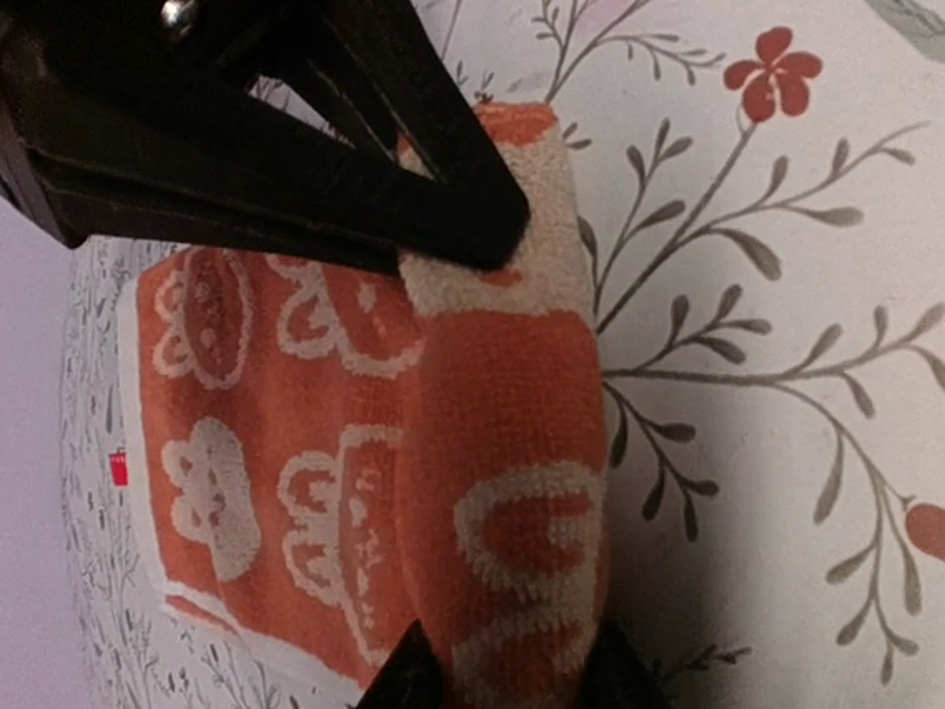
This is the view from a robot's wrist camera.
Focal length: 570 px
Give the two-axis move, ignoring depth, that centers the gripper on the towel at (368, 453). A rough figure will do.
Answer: 1 in to the left, 1 in up
